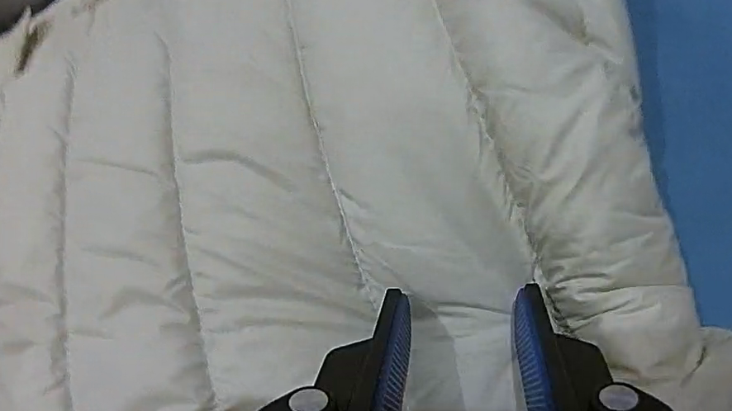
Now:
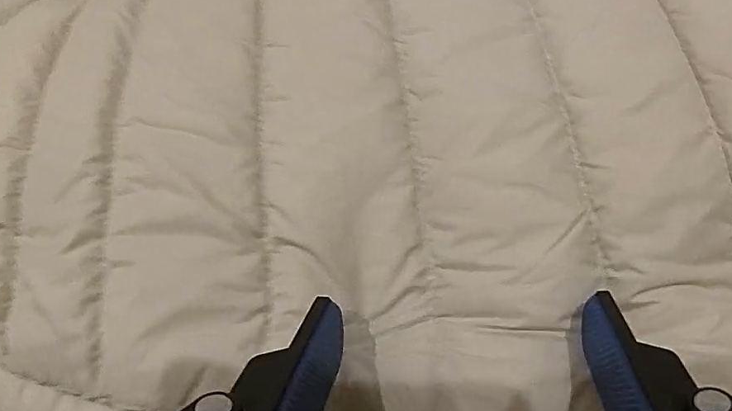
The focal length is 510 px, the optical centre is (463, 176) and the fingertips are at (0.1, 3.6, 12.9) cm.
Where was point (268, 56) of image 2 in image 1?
[34, 171]
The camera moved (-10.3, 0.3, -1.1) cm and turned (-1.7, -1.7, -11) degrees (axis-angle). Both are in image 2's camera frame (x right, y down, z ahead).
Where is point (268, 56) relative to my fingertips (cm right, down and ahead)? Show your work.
In image 1: (34, 171)
Lens distortion: too large to triangulate
Depth by eye ~ 14.8 cm
Right of the camera ~ -6.1 cm
Down from the camera ~ -3.8 cm
Offset = (right, down, depth) - fingertips = (-6.1, -3.8, 14.8) - (0.1, 3.6, 12.9) = (-6.2, -7.4, 1.9) cm
Would closing now pinch that exact spot? no
